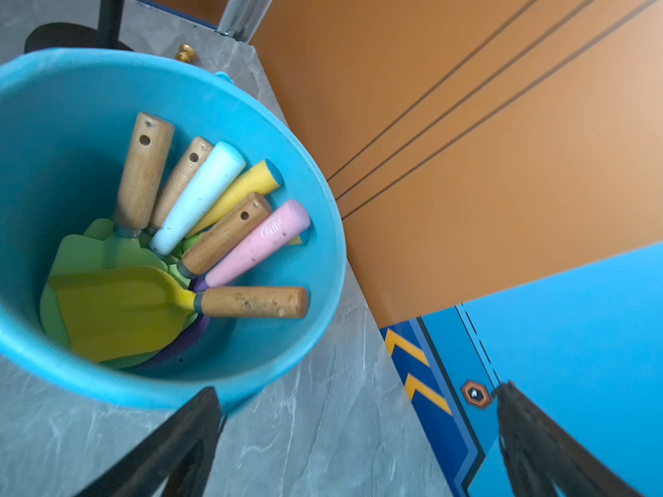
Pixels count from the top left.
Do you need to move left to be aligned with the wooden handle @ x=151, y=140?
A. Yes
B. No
A.
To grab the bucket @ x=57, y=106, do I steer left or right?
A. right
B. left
B.
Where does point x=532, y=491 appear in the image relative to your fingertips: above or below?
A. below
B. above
A.
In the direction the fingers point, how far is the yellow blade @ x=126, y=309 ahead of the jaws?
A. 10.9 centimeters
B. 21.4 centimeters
A.
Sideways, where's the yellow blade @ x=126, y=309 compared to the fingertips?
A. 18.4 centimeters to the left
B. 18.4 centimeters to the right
A.
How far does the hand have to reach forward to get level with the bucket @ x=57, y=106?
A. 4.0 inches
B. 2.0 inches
A.
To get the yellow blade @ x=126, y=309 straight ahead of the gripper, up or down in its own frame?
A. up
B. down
B.
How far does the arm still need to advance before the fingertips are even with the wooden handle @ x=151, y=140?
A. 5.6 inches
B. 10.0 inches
A.
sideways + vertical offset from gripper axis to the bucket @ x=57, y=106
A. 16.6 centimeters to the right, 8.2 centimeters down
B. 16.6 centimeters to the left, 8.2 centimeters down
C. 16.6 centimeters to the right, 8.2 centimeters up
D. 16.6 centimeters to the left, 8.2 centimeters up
D.
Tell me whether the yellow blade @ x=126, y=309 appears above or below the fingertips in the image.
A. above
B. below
A.
